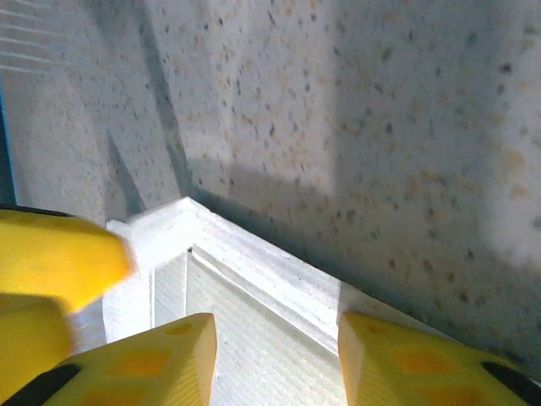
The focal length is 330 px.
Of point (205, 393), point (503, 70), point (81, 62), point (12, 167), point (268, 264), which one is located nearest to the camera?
point (503, 70)

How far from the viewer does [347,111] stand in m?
0.09

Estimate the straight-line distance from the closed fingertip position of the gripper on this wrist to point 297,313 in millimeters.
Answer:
17

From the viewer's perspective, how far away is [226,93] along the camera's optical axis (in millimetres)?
119

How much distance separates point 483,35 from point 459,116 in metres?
0.01

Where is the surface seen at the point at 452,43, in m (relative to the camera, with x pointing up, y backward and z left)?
(0.034, -0.068, -0.037)

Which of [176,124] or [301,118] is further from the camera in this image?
[176,124]

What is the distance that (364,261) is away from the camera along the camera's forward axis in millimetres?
90

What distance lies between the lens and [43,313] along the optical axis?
70mm

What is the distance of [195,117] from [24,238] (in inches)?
3.01

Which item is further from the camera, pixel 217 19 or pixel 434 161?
pixel 217 19

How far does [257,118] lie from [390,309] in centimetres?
7.1

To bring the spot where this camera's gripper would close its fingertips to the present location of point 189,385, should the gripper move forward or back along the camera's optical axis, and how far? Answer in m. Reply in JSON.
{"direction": "back", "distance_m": 0.024}

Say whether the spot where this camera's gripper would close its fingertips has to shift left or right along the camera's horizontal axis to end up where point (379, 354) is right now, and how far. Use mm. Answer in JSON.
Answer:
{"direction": "right", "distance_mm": 20}

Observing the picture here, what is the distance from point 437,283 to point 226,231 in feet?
0.25

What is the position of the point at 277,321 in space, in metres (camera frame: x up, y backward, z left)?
(-0.041, -0.117, -0.002)

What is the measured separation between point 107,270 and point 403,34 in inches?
4.73

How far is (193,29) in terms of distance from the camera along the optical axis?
0.13 meters

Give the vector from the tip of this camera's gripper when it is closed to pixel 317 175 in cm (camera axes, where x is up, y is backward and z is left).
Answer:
(4.4, -0.4, -1.2)

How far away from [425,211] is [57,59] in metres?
0.28

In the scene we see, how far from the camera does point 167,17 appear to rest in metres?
0.14

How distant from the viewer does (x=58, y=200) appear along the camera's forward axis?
307 millimetres

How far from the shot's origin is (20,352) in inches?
2.61

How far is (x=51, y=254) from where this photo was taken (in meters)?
0.12

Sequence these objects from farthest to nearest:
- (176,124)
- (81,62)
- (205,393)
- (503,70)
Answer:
(81,62) → (176,124) → (205,393) → (503,70)

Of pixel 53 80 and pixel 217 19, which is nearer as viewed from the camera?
pixel 217 19

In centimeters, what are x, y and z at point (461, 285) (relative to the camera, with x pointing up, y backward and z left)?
(-1.8, -7.4, -4.3)
